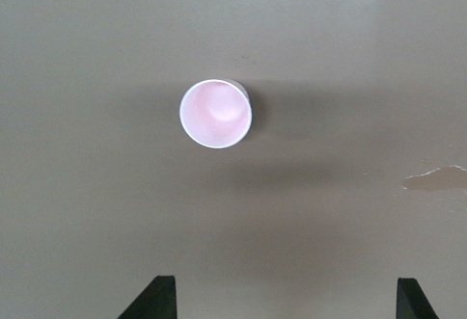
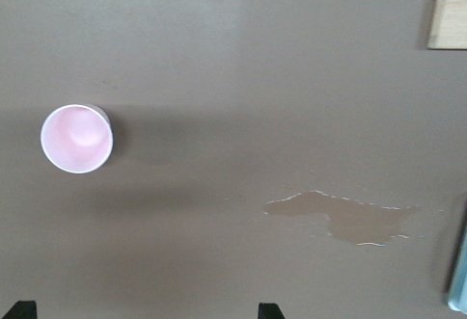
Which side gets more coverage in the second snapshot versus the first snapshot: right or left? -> Right
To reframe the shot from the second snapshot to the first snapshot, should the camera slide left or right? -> Left
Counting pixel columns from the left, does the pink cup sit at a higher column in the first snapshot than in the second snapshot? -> Yes
